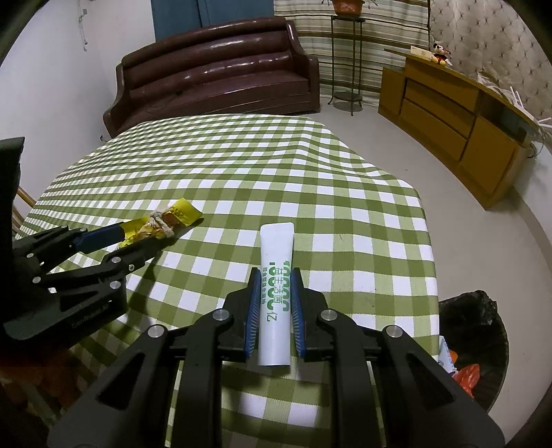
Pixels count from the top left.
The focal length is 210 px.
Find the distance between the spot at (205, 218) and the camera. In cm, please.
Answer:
That's 18.0 centimetres.
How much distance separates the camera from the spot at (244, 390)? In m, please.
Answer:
I'd estimate 0.093 metres.
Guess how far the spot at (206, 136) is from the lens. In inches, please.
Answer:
Approximately 12.8 inches.
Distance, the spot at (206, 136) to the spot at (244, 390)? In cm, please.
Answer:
Close to 34.9 centimetres.
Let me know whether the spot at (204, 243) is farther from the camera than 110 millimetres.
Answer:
Yes.
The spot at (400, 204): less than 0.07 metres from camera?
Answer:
No.
